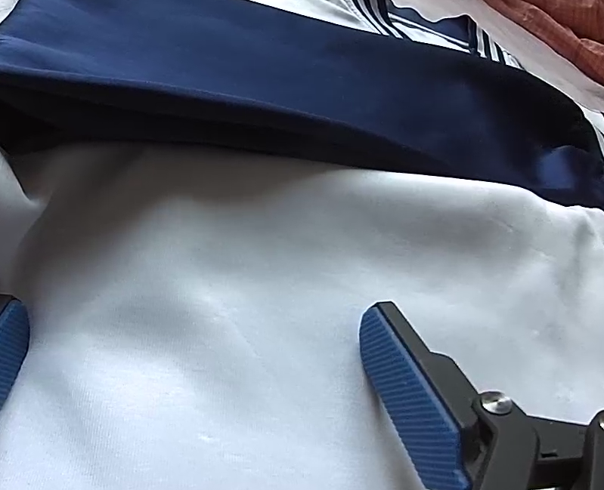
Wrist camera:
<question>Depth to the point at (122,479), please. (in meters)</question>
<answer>0.085 meters</answer>
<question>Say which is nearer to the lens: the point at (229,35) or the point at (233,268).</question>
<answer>the point at (233,268)</answer>
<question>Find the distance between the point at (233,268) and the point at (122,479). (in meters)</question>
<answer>0.063 meters</answer>
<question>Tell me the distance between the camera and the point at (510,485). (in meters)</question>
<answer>0.061 meters</answer>
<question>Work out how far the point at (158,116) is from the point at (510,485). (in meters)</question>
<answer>0.125 meters</answer>
